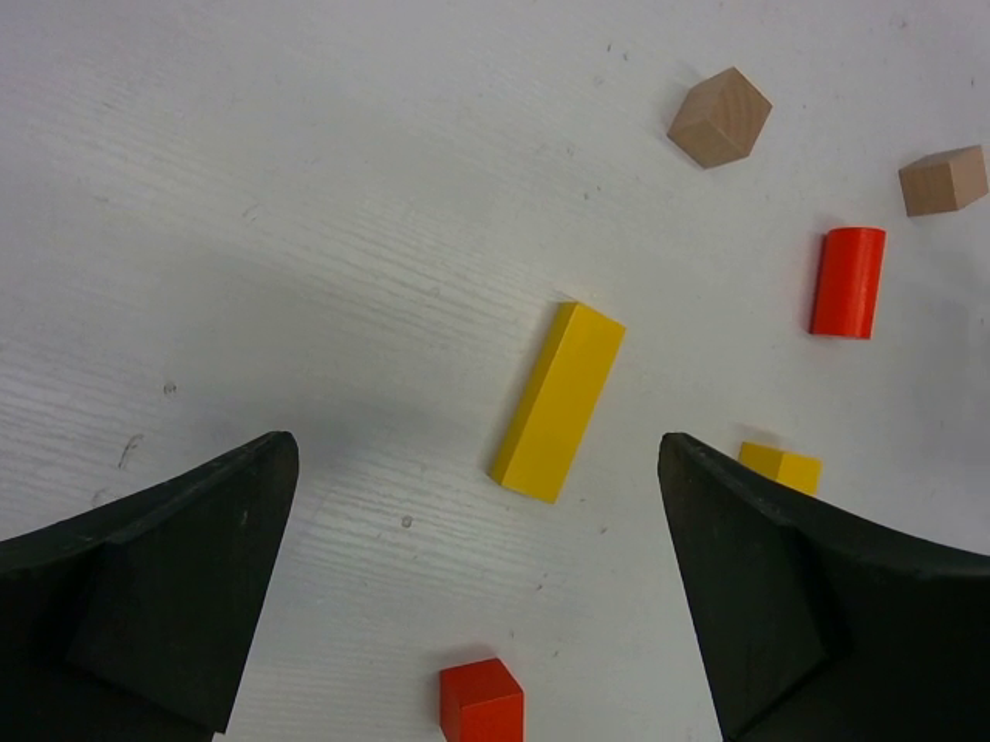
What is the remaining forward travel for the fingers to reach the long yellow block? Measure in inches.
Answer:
2.5 in
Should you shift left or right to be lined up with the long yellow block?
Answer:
Right
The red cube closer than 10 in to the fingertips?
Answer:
Yes
